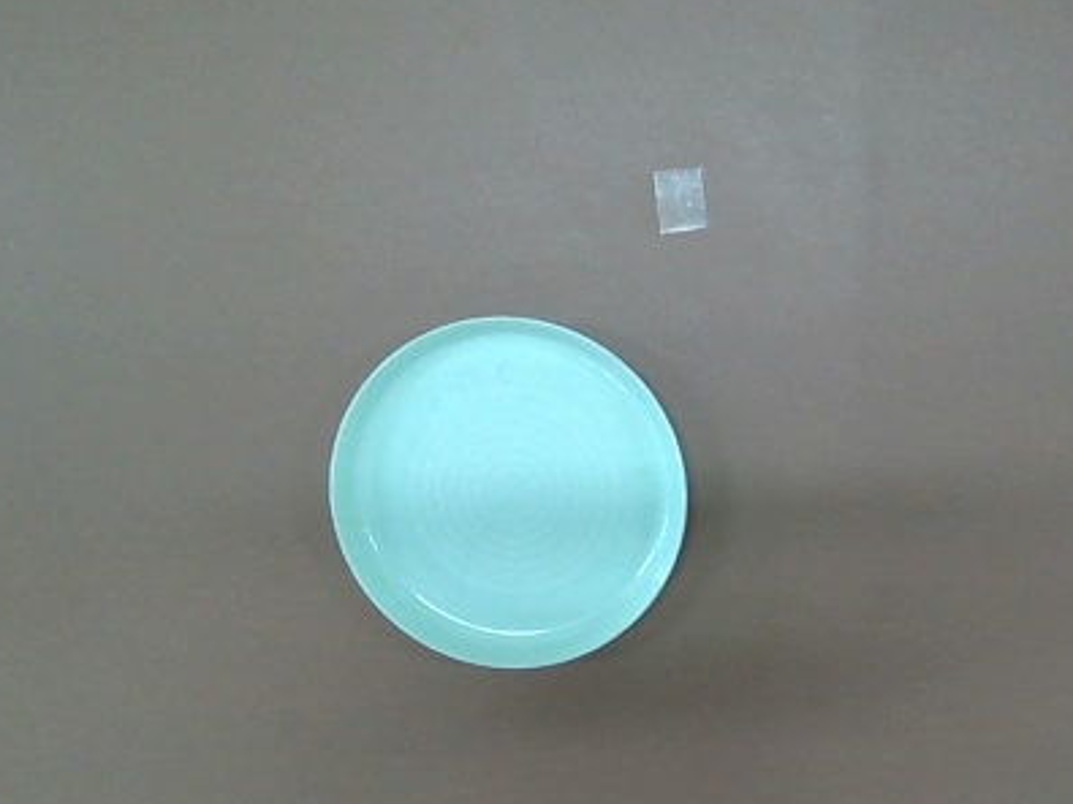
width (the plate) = 18.6 centimeters.
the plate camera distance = 55.6 centimeters.
